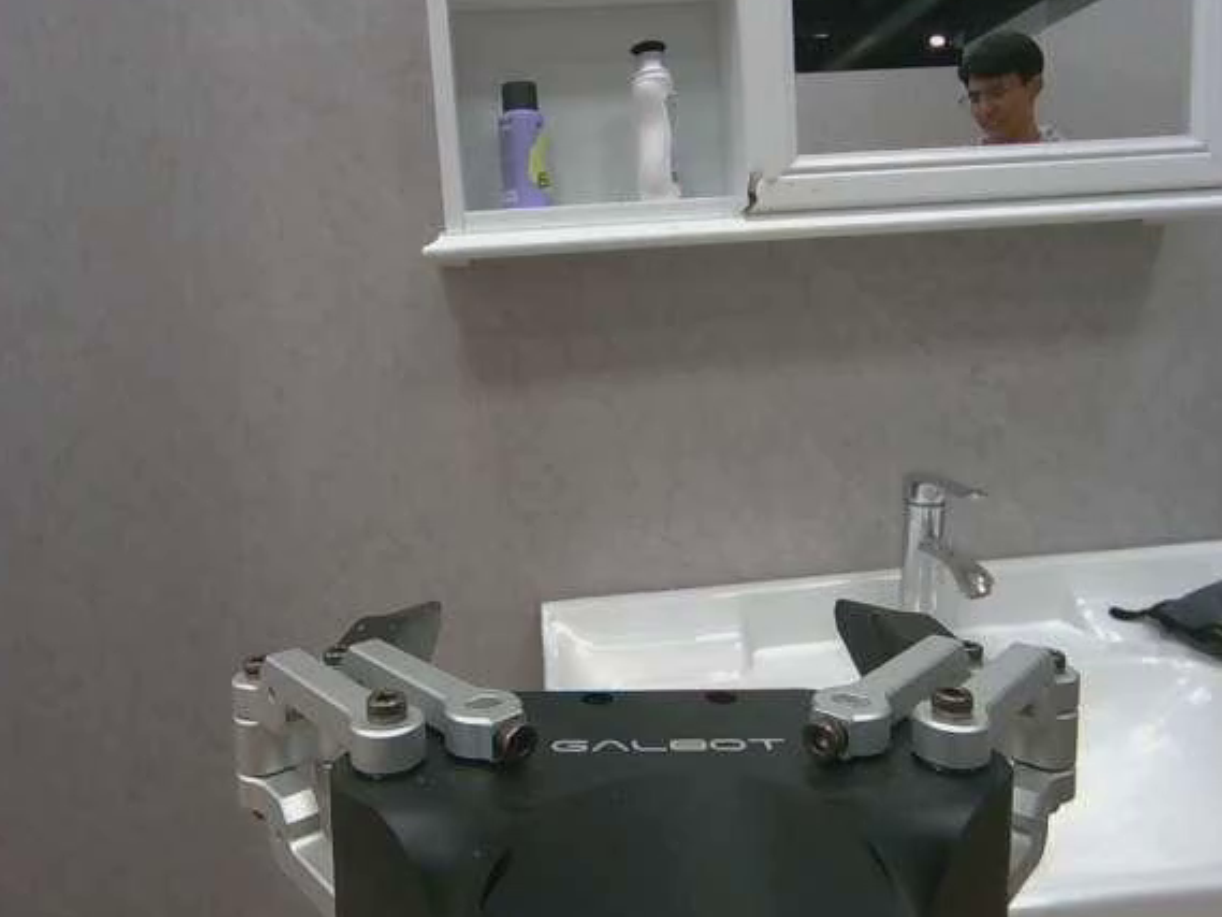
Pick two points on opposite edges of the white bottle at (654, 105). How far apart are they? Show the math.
Actual size ≈ 14.4 cm
Edge pixels: (650, 41), (660, 197)
Size in the image = √((660 − 650)² + (197 − 41)²) = 156 px
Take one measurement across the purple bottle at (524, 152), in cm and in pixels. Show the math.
Actual size ≈ 11.5 cm
Edge pixels: (520, 81), (528, 206)
Size in the image = √((528 − 520)² + (206 − 81)²) = 125 px
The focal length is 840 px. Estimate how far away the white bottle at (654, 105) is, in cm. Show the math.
Distance from the camera = focal length × actual size ÷ size in the image = 840 × 14.4 ÷ 156 = 77.5 cm
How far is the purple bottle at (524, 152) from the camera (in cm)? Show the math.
Distance from the camera = focal length × actual size ÷ size in the image = 840 × 11.5 ÷ 125 = 77.3 cm
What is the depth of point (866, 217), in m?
0.759
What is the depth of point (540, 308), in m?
0.865
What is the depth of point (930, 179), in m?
0.758
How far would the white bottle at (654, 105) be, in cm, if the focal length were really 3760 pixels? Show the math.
Distance from the camera = focal length × actual size ÷ size in the image = 3760 × 14.4 ÷ 156 = 347.1 cm
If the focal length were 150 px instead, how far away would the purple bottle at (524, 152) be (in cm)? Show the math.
Distance from the camera = focal length × actual size ÷ size in the image = 150 × 11.5 ÷ 125 = 13.8 cm
